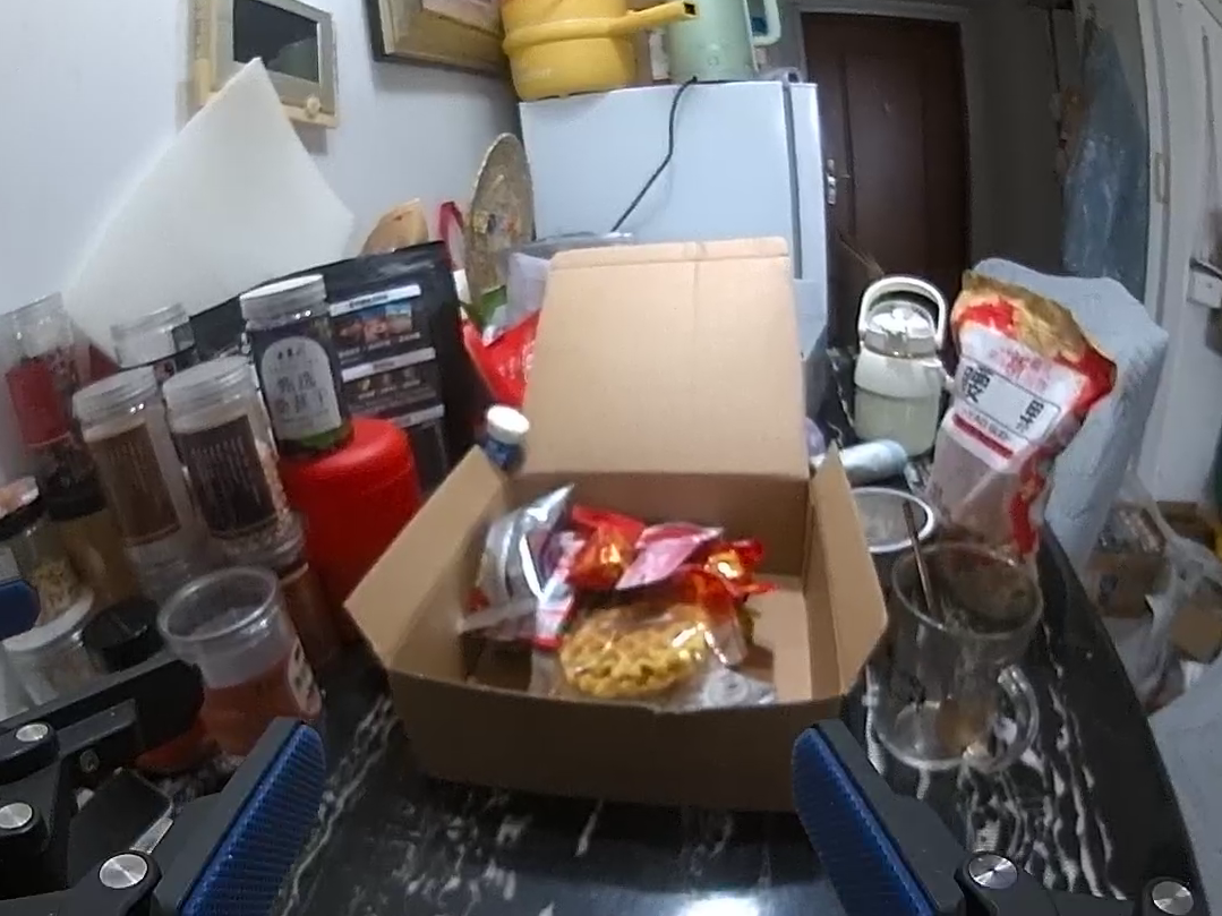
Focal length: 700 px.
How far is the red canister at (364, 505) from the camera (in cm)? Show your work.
Physical span ≈ 8.6 cm
Endpoints: (306, 526), (419, 487)
Apparent span = √((419 - 306)² + (526 - 487)²) = 120 px
Distance = focal length × physical span / apparent span = 700 × 8.6 / 120 = 50.2 cm
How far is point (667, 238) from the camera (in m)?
1.105
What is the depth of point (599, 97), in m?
1.009
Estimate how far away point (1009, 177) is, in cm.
261.5
